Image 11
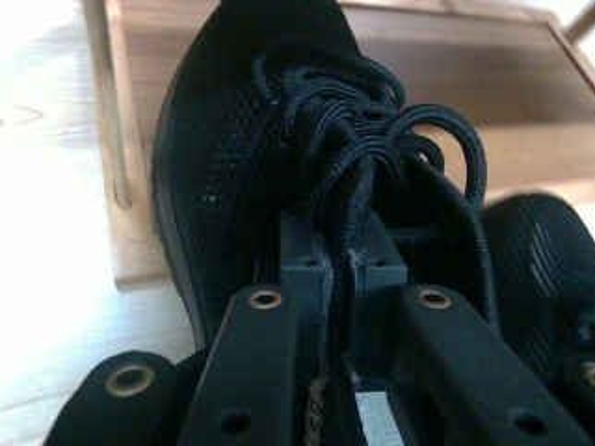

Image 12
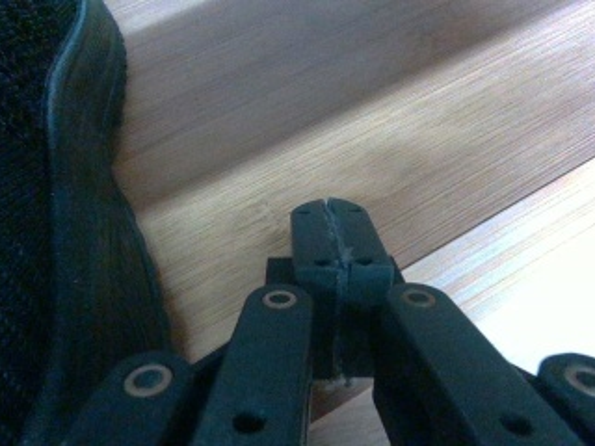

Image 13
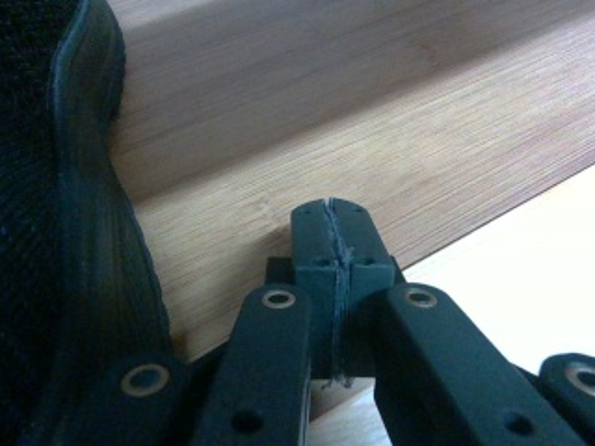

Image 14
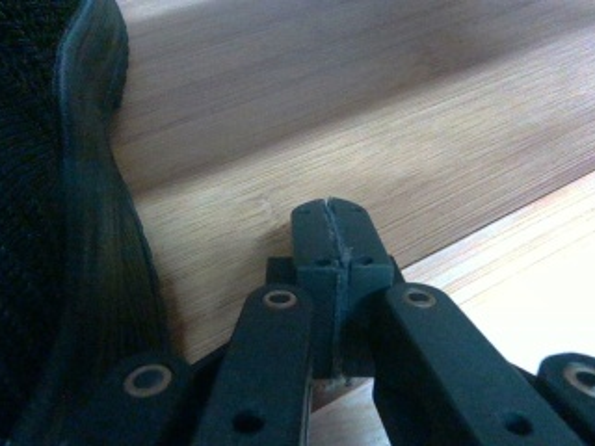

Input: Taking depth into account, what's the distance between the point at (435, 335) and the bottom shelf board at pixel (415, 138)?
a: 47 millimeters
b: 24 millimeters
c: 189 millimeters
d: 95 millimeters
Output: d
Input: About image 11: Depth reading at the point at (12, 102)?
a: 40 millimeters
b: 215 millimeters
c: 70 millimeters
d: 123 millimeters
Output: b
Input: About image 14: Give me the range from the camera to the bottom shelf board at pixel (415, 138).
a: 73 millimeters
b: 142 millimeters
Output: b
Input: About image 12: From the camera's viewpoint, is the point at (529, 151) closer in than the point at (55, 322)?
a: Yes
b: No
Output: b
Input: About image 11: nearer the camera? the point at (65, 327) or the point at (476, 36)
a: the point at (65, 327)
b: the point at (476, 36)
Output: a
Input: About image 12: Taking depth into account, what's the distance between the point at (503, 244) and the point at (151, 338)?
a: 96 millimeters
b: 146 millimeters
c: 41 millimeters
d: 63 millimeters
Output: a
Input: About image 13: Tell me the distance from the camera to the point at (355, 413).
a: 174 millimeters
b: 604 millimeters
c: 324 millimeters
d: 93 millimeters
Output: d
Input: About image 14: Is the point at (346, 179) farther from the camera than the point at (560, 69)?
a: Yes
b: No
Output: b
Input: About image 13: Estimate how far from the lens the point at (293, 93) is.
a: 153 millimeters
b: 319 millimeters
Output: a
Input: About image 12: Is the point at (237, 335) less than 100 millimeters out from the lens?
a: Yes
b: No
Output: a
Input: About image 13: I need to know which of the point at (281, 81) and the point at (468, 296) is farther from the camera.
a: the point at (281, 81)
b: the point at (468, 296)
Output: a
